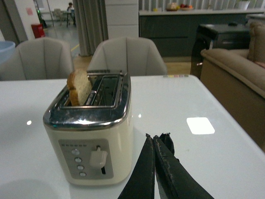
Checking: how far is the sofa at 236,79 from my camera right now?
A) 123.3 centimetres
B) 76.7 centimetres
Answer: A) 123.3 centimetres
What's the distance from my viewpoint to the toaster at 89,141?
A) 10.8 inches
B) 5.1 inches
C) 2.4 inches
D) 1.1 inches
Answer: A) 10.8 inches
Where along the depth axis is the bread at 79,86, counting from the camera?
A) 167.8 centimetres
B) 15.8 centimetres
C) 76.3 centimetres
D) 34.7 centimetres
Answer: D) 34.7 centimetres
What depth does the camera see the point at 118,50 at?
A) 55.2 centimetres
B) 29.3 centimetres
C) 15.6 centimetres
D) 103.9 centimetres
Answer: D) 103.9 centimetres
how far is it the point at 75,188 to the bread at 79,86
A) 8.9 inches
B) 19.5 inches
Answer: A) 8.9 inches
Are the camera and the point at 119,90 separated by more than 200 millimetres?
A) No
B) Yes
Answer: B) Yes
